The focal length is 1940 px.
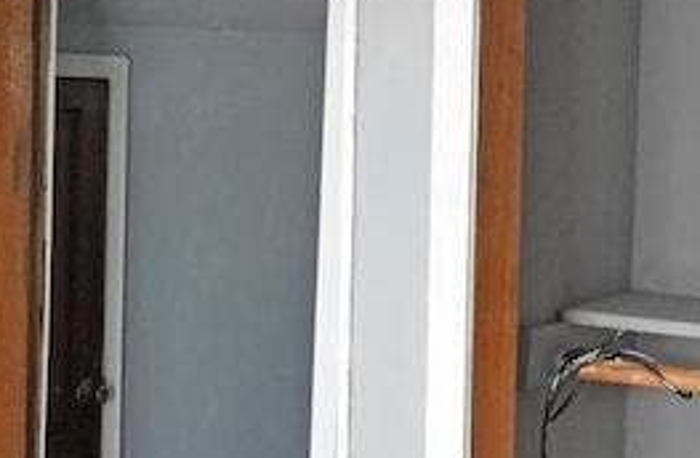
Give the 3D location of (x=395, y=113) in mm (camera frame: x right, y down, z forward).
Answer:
(59, -153, 2559)

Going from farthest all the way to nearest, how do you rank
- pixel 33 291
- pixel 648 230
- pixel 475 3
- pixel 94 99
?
pixel 94 99, pixel 33 291, pixel 648 230, pixel 475 3

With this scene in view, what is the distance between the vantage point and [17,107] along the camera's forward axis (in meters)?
3.57

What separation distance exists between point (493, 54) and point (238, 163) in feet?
7.73

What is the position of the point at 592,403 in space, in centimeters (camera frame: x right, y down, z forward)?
(37, 26, 293)

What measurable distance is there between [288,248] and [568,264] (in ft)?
7.25

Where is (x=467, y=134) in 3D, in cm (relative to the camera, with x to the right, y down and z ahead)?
(15, -12, 250)

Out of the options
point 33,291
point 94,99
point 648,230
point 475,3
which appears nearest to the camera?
point 475,3

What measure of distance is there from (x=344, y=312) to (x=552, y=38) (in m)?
0.51

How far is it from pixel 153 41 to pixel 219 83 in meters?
0.26

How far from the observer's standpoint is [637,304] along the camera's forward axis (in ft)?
9.35

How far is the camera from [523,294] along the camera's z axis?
2710 mm

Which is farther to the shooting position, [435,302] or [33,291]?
[33,291]

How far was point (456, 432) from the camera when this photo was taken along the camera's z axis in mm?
2537

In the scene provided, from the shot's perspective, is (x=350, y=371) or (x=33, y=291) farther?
(x=33, y=291)

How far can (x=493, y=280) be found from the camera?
8.43 feet

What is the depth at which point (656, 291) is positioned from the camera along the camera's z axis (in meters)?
3.02

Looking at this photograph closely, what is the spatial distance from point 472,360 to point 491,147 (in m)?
0.28

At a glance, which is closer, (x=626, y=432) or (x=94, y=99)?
(x=626, y=432)

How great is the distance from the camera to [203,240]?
4772 millimetres

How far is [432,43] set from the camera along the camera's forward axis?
2527 mm

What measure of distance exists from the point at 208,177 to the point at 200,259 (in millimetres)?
205

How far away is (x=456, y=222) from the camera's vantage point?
251cm
